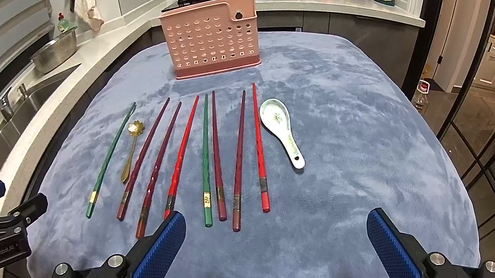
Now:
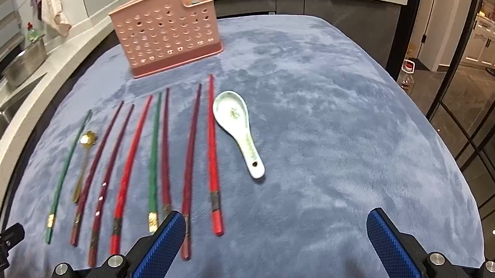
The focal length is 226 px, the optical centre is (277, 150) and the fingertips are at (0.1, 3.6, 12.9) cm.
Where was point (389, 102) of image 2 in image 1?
[403, 118]
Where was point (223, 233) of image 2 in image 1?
[270, 210]
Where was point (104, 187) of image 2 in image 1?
[155, 170]
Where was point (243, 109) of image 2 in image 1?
[286, 115]
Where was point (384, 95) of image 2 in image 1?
[399, 112]
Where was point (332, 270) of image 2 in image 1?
[355, 242]
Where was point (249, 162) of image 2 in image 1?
[292, 157]
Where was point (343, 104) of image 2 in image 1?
[366, 117]
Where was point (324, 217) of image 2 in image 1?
[349, 202]
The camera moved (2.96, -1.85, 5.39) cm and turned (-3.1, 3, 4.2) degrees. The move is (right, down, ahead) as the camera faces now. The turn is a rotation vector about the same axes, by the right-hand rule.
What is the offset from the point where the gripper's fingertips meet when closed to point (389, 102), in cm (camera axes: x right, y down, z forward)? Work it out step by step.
In image 1: (403, 118)
Lens distortion: too large to triangulate
Estimated depth ≈ 27.3 cm
Right of the camera ≈ 15.1 cm
Down from the camera ≈ -6.5 cm
Offset = (right, down, depth) − fingertips = (15.1, -6.5, 27.3) − (0.1, 3.6, 12.9) = (15.0, -10.1, 14.4) cm
Between the fingers? no
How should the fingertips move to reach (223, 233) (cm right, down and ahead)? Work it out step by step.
In image 1: (270, 210)
Lens distortion: too large to triangulate
Estimated depth ≈ 17.6 cm
Right of the camera ≈ -4.5 cm
Down from the camera ≈ 6.9 cm
Offset = (right, down, depth) − fingertips = (-4.5, 6.9, 17.6) − (0.1, 3.6, 12.9) = (-4.6, 3.3, 4.7) cm
Between the fingers? no
